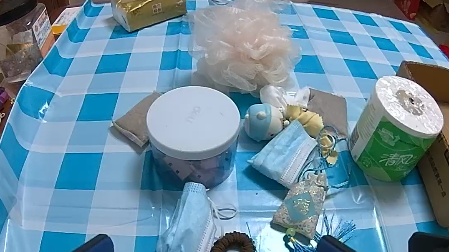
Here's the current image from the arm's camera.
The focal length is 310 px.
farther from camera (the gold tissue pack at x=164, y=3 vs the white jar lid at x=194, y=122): the gold tissue pack
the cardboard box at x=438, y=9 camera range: 2222 mm
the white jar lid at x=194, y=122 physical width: 97 mm
